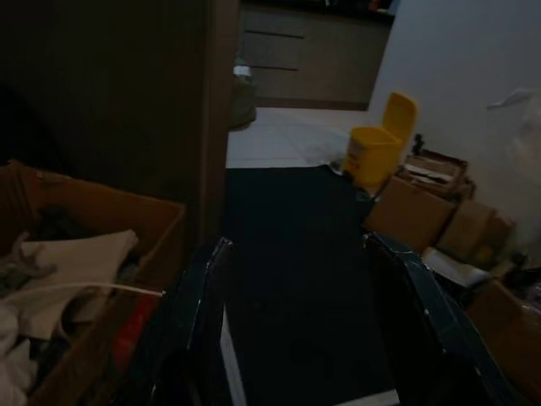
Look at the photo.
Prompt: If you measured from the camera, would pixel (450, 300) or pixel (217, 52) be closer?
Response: pixel (450, 300)

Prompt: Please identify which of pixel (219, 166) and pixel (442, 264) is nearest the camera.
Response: pixel (219, 166)

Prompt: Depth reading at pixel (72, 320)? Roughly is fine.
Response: 433 mm

